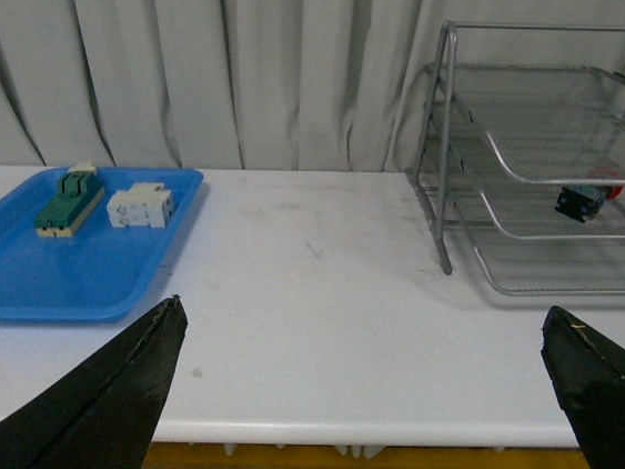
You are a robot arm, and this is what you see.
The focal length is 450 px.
Toward the flat blue tray seen at x=29, y=275, the rack seen at x=442, y=147 must move in the image in this vertical direction: down.
the way the rack seen at x=442, y=147 has to move sideways to be horizontally centred in the shot: left.
Which way the rack seen at x=442, y=147 moves to reach the flat blue tray seen at x=29, y=275, left or right in the image: left.
